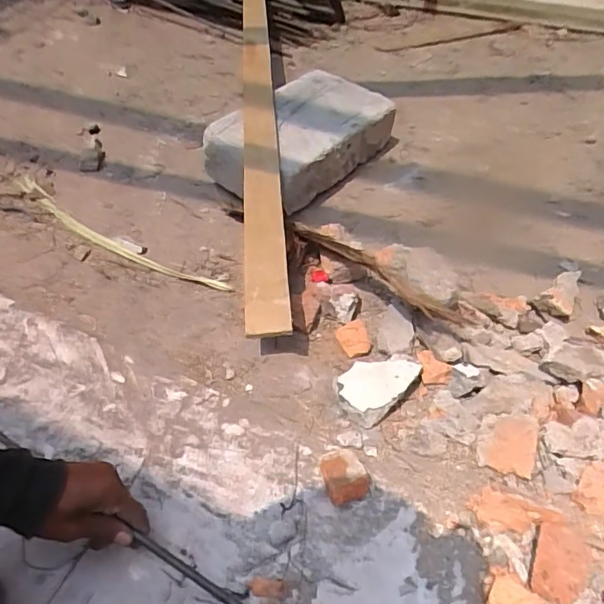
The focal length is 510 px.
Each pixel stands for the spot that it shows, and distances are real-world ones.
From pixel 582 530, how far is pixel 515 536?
0.064m

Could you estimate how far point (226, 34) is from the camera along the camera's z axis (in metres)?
1.328

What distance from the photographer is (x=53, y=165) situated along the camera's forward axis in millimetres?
1007

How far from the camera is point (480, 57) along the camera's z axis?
1212 millimetres

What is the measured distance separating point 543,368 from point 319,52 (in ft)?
3.280

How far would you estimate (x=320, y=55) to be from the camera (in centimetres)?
128.4

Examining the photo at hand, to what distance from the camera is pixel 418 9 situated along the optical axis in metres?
1.354

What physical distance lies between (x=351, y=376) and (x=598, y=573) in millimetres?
296

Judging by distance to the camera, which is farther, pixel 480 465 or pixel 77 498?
pixel 480 465

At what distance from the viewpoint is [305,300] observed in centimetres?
73.0

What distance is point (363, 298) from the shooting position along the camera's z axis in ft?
2.537

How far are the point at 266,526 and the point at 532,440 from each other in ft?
0.976

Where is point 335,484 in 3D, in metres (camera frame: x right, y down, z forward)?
(0.033, 0.182, 0.507)

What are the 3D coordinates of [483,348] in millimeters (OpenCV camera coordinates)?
(238, 61, 672)

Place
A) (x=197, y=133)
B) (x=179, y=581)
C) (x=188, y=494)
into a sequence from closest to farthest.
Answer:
(x=179, y=581) → (x=188, y=494) → (x=197, y=133)

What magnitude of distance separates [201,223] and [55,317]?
305 mm

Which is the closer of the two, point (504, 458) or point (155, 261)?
point (504, 458)

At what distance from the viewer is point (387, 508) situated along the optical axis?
526 millimetres

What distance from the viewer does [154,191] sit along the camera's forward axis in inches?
37.26

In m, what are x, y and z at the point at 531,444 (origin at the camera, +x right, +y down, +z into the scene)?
(0.246, 0.153, 0.551)

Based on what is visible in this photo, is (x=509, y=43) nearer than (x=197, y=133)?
No

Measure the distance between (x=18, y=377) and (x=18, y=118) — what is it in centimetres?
74.4

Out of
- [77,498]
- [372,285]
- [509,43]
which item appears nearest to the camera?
[77,498]
